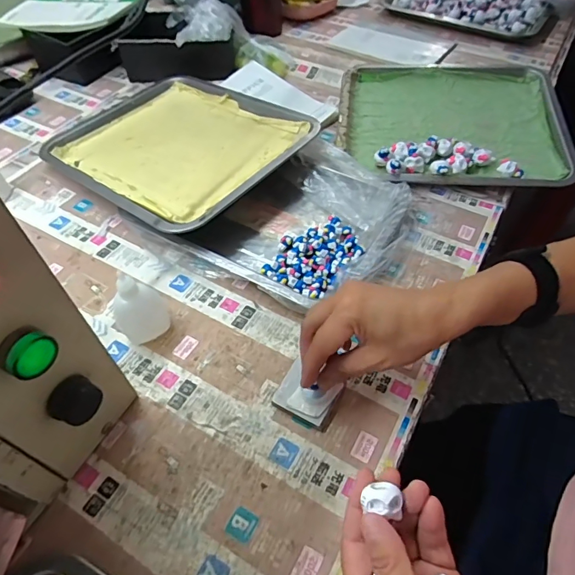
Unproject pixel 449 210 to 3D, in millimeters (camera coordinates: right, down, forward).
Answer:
(201, -96, 528)

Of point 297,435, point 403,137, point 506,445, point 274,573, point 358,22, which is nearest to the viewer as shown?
point 274,573

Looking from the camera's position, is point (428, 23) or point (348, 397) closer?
point (348, 397)

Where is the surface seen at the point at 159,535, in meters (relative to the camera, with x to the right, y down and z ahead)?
(-0.093, 0.181, 0.333)

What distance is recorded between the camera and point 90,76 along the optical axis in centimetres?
71.7

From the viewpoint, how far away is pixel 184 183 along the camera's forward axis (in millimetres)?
542

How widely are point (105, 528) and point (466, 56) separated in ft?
2.500

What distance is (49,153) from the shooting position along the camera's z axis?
587 mm

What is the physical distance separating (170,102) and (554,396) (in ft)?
3.557

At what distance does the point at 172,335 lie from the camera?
0.441 meters

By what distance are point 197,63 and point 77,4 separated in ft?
0.789

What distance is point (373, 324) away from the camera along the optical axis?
321 millimetres

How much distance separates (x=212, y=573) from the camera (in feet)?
1.039

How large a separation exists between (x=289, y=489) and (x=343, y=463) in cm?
4.8

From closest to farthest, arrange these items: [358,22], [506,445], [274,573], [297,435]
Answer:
[274,573] → [297,435] → [506,445] → [358,22]

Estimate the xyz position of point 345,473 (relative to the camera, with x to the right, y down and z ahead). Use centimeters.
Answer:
(4.7, 14.8, 35.3)

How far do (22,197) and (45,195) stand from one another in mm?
28

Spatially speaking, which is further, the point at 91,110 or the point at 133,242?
the point at 91,110

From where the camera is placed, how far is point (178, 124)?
63.0cm

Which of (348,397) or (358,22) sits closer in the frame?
(348,397)

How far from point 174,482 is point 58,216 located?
0.362 metres

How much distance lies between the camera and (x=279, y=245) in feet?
1.657

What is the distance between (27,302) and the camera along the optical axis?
0.861ft
